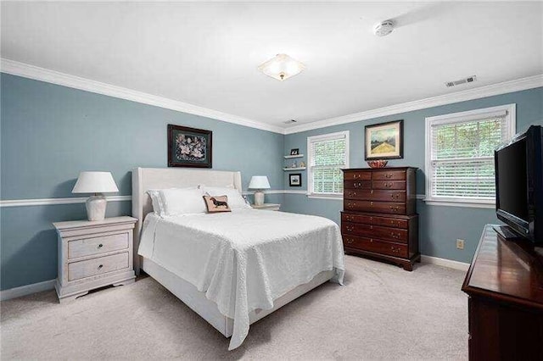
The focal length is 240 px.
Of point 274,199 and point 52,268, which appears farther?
point 274,199

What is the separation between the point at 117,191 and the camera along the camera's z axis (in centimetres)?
294

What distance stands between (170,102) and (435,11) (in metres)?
3.39

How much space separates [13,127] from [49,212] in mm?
974

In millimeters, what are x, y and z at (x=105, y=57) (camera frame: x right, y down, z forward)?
(-1676, -1247, 2416)

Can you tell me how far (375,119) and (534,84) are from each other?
1.90 m

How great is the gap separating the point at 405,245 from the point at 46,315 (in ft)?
13.6

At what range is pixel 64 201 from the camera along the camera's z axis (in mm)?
2836

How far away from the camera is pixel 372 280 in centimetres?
300

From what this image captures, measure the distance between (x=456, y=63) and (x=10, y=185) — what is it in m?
4.89

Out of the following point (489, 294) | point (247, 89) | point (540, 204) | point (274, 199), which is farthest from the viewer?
point (274, 199)

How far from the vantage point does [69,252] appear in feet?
8.21

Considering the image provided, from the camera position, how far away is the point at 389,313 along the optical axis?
7.30 feet

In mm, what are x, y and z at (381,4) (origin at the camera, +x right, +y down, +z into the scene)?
(773, -1238, 1682)

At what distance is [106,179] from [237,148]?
7.76 feet

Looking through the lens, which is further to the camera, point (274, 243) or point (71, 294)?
point (71, 294)

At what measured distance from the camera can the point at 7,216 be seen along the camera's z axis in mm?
2533

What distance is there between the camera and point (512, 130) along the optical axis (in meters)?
3.00

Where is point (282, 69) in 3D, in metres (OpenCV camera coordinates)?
(0.12, -1.12, 2.41)

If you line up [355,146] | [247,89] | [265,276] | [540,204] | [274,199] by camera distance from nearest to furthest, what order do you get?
[540,204] → [265,276] → [247,89] → [355,146] → [274,199]

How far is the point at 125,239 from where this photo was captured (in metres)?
2.90

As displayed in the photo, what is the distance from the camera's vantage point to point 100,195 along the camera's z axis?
9.84ft

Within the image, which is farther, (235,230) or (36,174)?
(36,174)
